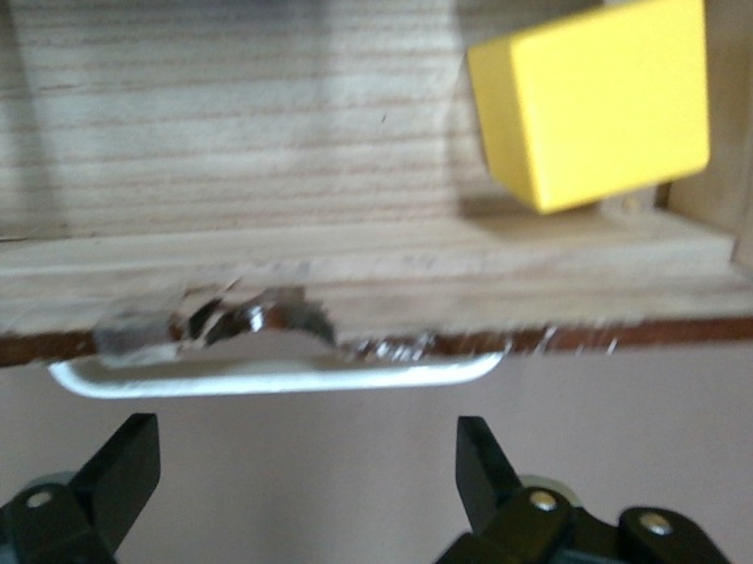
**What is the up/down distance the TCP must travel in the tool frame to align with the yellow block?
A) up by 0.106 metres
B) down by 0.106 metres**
A)

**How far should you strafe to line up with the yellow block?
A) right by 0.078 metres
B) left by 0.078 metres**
A)

